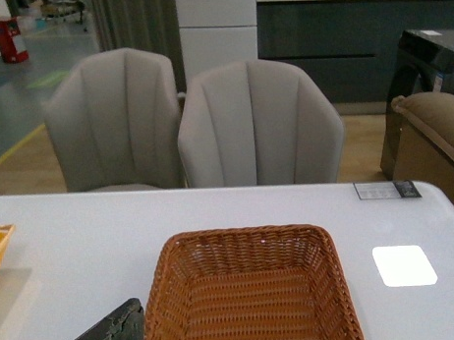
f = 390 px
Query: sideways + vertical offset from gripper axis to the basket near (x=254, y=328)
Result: 3.4 centimeters to the left, 30.4 centimeters down
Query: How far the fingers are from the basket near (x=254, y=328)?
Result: about 42.7 centimeters
